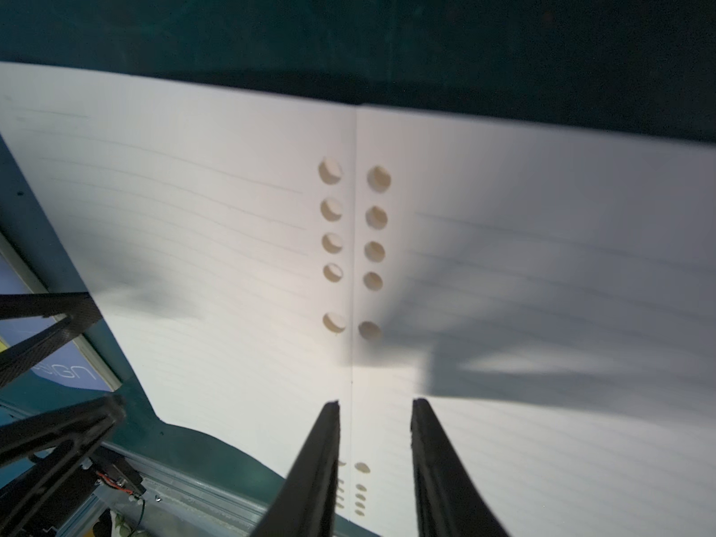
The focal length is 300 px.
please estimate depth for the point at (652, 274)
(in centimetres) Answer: Roughly 6.3 cm.
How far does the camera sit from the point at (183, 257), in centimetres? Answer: It's about 12.2 cm away.
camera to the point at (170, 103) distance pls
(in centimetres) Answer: 8.9 cm from the camera.
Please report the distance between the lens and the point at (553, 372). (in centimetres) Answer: About 8.4 cm from the camera.
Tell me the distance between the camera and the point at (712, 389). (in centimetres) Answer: Somewhere near 7.0 cm.
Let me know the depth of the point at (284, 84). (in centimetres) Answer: 7.4 cm or so.
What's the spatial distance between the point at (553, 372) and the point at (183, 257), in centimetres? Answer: It comes to 13.4 cm.
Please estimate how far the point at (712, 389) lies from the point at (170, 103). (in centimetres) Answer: 15.8 cm or so.
